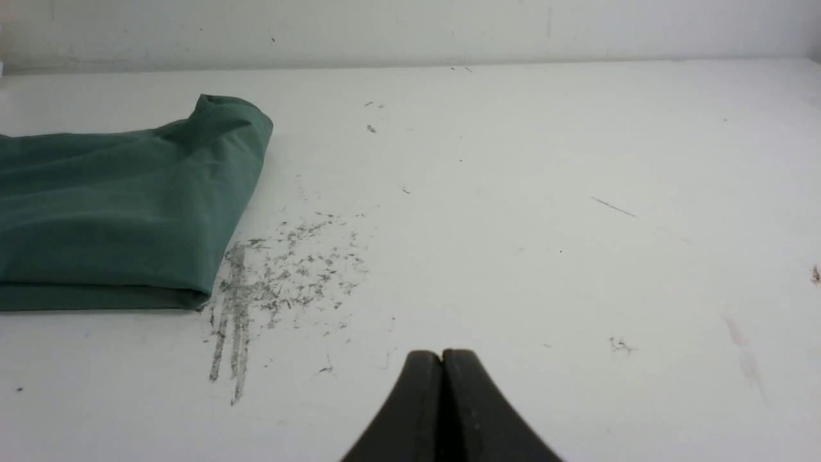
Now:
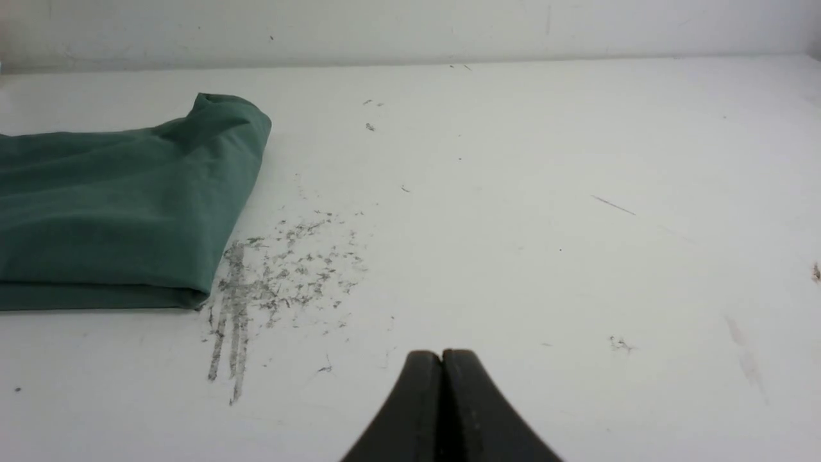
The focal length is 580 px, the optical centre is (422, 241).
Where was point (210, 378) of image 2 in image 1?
[212, 379]
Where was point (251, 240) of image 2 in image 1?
[252, 241]
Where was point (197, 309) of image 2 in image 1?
[199, 310]
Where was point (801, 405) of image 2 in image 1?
[801, 407]
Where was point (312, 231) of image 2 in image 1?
[313, 233]
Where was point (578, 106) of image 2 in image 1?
[579, 108]
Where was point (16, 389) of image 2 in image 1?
[18, 389]
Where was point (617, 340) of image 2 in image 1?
[617, 341]
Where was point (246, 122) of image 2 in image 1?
[248, 123]
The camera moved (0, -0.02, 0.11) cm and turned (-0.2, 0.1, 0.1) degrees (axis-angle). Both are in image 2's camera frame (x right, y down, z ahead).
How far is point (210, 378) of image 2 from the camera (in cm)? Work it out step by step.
In image 1: (212, 379)
Lens distortion: small
Without the rotation = (212, 379) rotated by (0.2, -0.1, -0.1) degrees = (211, 377)
Disparity in x = 211 - 210 = 1 px, too small to triangulate
Depth ~ 30.4 cm
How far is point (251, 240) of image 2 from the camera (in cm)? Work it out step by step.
In image 1: (252, 241)
Lens distortion: small
Without the rotation = (252, 241) rotated by (0.2, -0.1, -0.1) degrees = (251, 239)
Disparity in y = 239 - 240 = -1 px, too small to triangulate
Depth ~ 40.7 cm
